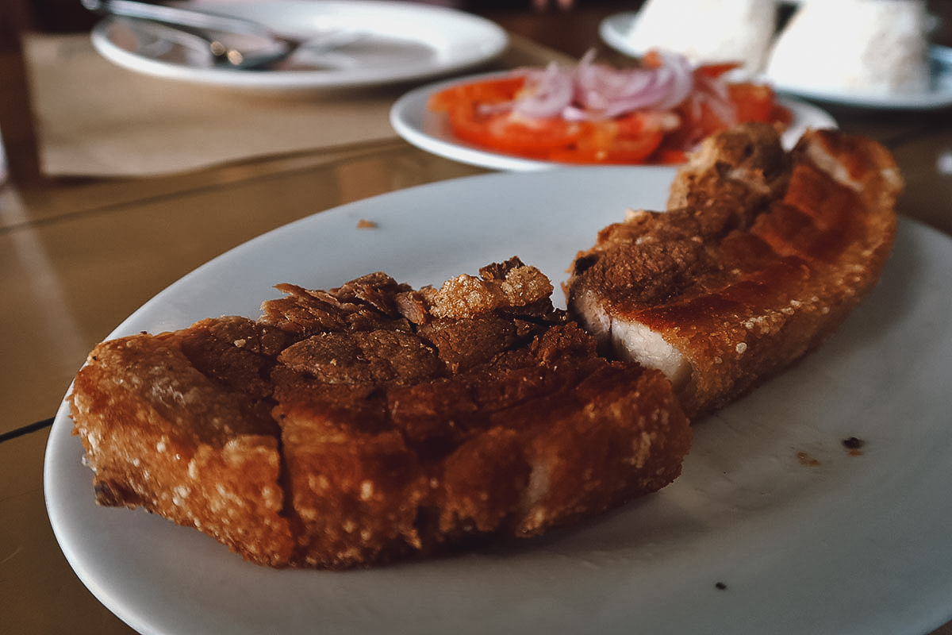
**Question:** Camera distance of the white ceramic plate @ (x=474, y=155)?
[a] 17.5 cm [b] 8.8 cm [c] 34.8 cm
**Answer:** c

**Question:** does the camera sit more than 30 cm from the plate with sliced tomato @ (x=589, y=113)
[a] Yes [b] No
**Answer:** a

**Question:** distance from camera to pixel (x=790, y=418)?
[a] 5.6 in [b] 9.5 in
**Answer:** b

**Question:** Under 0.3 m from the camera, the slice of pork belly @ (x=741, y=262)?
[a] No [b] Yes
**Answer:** b

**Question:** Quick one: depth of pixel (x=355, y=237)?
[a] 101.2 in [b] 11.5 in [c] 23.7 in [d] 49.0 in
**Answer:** b

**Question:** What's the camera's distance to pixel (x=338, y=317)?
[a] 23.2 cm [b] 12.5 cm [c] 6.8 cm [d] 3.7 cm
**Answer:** a

